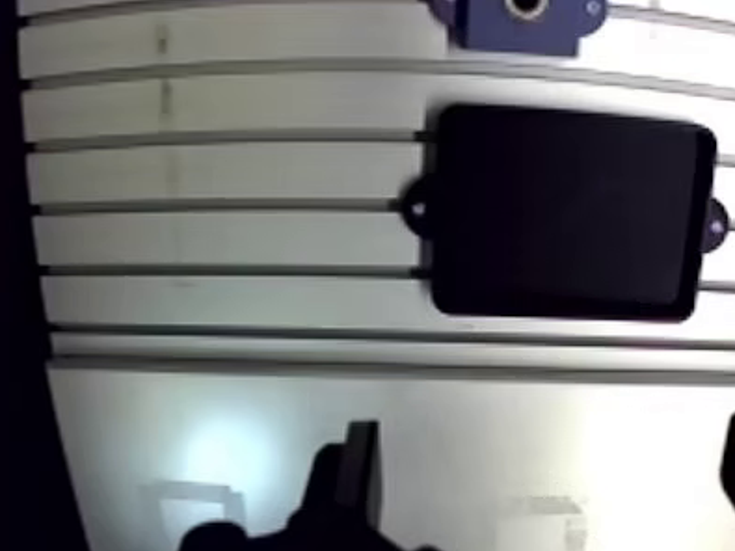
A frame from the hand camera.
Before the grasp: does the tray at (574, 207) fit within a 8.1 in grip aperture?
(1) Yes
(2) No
(1) Yes
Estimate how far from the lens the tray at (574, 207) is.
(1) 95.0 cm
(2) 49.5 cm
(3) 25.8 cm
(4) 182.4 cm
(2) 49.5 cm
